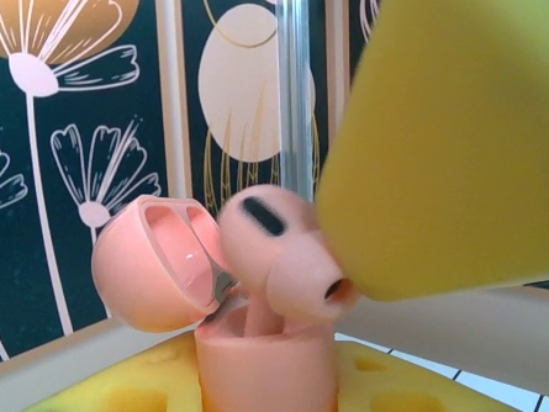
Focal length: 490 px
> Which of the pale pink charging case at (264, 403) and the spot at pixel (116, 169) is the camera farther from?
spot at pixel (116, 169)
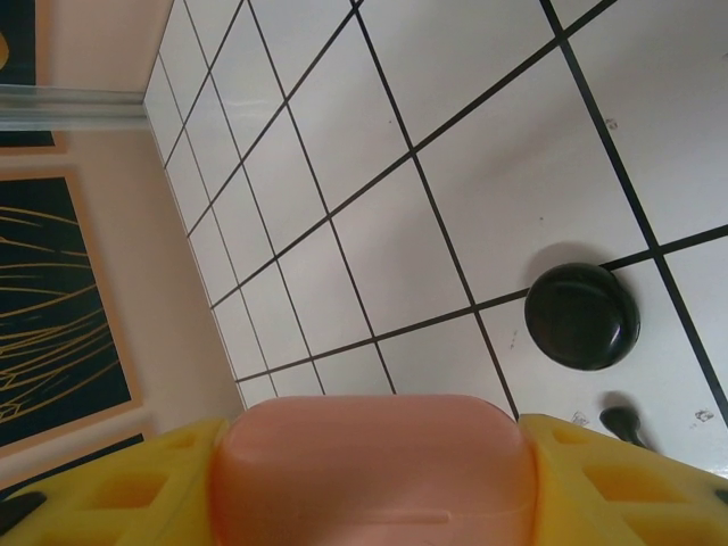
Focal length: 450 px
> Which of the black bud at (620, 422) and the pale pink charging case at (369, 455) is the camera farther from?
black bud
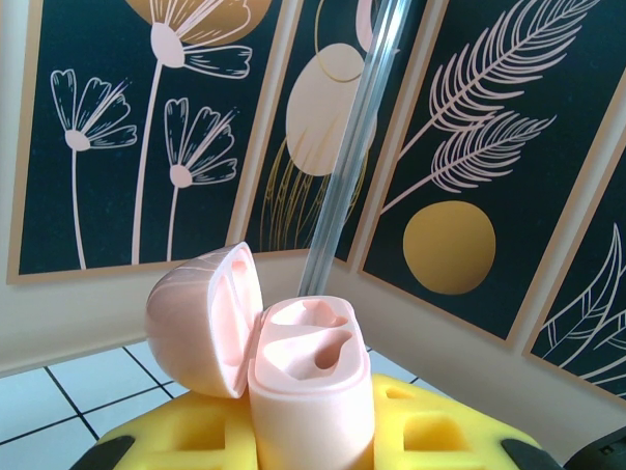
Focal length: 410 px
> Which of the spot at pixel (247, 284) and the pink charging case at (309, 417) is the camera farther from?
spot at pixel (247, 284)
